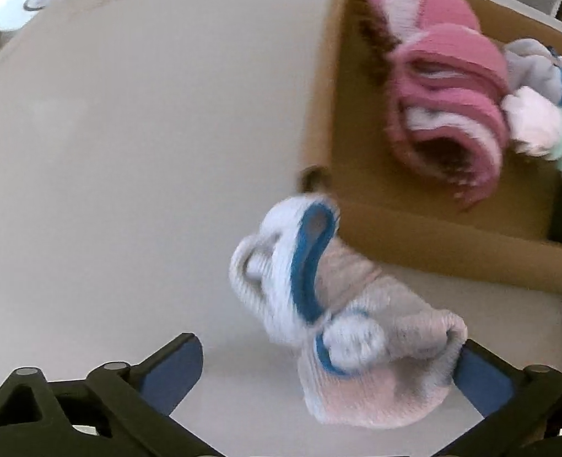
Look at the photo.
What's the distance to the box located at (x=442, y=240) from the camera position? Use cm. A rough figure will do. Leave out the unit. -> 16
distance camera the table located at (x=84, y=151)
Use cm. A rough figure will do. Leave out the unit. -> 21
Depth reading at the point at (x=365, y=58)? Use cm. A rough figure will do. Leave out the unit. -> 26
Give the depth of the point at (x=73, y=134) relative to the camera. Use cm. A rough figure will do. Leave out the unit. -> 22
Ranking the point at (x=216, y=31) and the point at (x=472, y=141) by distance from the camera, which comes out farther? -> point at (x=216, y=31)
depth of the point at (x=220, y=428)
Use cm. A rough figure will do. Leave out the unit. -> 15
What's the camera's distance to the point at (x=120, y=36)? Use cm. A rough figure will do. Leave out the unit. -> 27
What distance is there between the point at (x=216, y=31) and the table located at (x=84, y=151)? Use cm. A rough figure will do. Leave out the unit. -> 13
